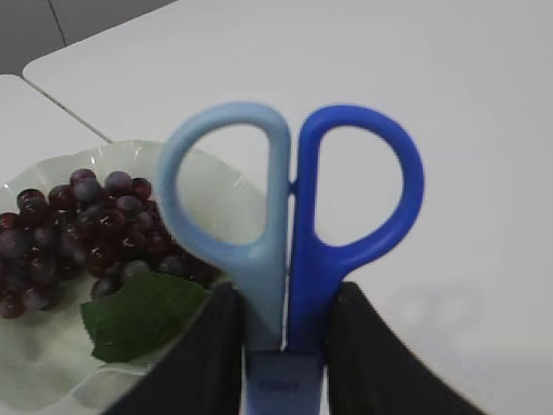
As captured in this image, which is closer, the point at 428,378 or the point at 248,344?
the point at 428,378

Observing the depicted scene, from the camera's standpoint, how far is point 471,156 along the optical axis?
0.462 m

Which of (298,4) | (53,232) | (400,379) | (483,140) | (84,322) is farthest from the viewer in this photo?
(298,4)

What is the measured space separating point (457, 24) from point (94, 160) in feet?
1.549

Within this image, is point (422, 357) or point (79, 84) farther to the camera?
point (79, 84)

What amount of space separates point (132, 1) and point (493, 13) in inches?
29.91

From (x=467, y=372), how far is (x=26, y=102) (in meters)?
0.534

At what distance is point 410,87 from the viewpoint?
1.817 feet

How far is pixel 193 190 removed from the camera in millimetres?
412

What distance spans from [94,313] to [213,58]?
414 millimetres

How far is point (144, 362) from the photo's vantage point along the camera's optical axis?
330mm

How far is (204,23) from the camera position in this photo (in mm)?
725

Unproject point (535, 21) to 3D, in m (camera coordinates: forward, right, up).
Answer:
(0.637, 0.317, 0.228)

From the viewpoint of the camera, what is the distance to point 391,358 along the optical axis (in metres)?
0.086

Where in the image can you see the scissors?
(291, 229)

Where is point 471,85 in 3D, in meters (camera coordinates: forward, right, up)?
(0.546, 0.204, 0.127)

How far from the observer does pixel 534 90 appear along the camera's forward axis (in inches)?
20.82

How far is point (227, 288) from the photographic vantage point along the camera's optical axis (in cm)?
11.6
